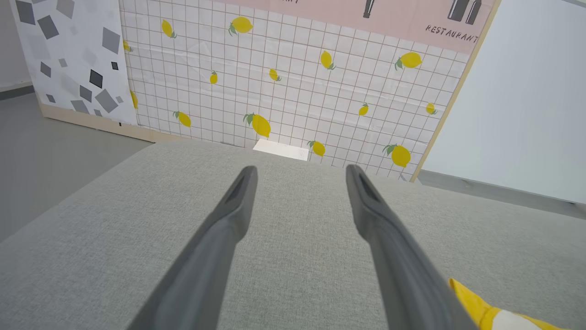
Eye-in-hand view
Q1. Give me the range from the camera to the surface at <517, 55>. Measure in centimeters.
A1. Approximately 84.8 cm

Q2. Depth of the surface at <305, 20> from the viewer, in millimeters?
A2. Approximately 729 mm

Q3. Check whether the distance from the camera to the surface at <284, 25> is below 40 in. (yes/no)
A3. Yes

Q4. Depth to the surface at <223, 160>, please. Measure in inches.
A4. Approximately 15.1 in

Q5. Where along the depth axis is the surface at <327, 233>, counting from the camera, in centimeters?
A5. Approximately 26.7 cm

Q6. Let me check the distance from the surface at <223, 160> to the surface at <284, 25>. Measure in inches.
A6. Approximately 22.9 in

